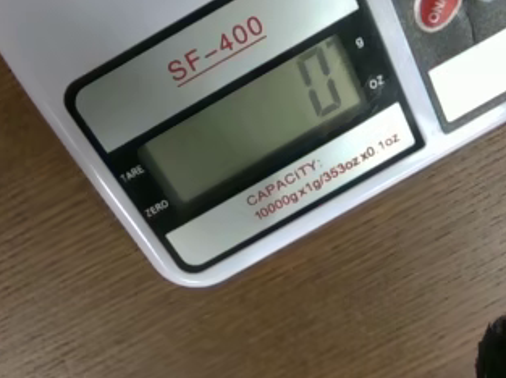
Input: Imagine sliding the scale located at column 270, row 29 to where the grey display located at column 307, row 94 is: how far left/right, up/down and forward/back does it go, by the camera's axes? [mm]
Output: Right 9 mm, then down 13 mm, then forward 7 mm.
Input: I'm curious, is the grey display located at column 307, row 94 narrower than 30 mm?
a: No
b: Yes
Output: b
